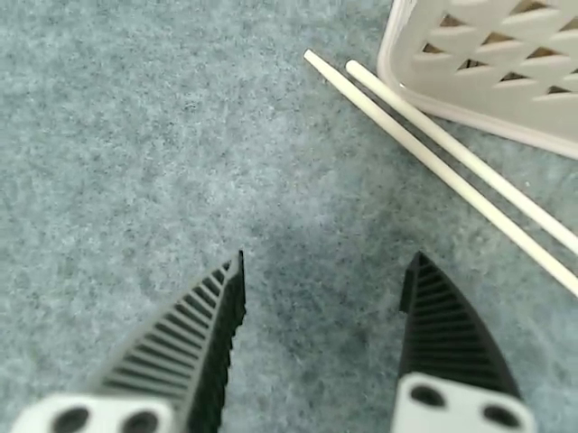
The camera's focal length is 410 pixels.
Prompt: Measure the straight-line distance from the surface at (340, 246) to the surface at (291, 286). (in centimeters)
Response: 2.5

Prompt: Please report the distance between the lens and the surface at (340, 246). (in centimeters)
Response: 16.4

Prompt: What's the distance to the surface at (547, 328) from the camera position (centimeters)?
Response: 16.2

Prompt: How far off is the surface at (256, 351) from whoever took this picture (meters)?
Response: 0.155

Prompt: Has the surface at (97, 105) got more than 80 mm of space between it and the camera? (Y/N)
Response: Y

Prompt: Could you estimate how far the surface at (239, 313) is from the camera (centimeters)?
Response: 12.3

